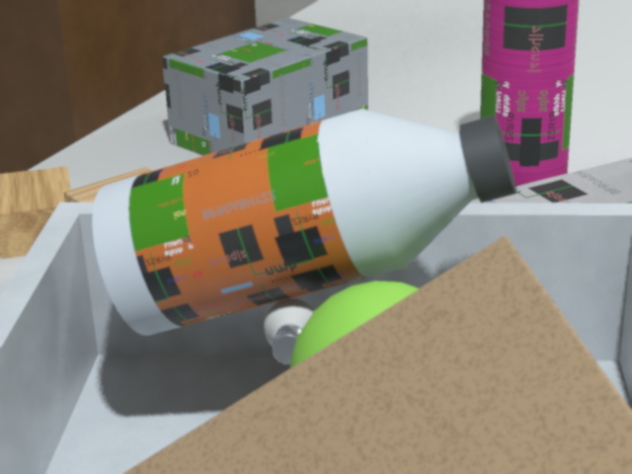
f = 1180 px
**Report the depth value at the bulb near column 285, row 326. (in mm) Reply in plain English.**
Looking through the camera, the bulb near column 285, row 326 is about 437 mm away.

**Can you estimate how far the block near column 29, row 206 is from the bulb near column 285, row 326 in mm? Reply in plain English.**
A string stretched from the bulb near column 285, row 326 to the block near column 29, row 206 would measure 253 mm.

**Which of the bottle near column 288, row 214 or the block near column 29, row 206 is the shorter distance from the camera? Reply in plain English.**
The bottle near column 288, row 214 and the block near column 29, row 206 differ in depth, and the closer of them is the bottle.

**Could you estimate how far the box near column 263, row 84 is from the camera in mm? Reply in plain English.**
The distance from the camera to the box near column 263, row 84 is 726 mm.

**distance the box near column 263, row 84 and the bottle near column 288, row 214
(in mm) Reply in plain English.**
Straight-line distance, the box near column 263, row 84 to the bottle near column 288, row 214: 318 mm.

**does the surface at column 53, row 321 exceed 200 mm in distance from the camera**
Yes.

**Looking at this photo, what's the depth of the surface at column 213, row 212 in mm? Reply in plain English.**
Measured from the camera, the surface at column 213, row 212 is 427 mm away.

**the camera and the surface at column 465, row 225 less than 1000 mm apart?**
Yes.

